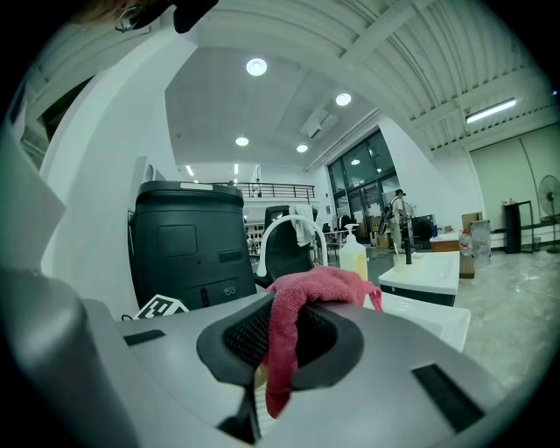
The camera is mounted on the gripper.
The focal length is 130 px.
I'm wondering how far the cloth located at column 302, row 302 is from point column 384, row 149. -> 6278 millimeters
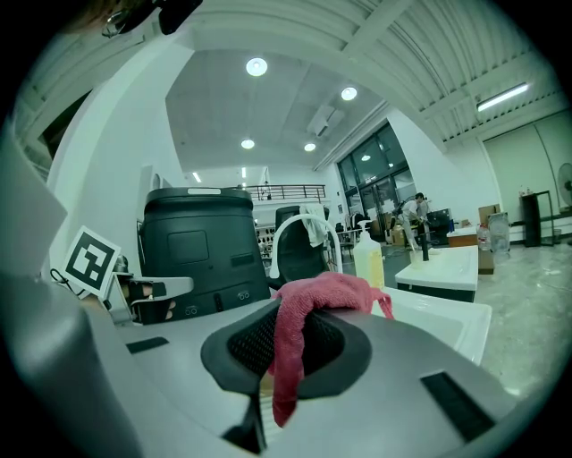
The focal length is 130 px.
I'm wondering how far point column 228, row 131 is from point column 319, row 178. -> 4974 millimeters
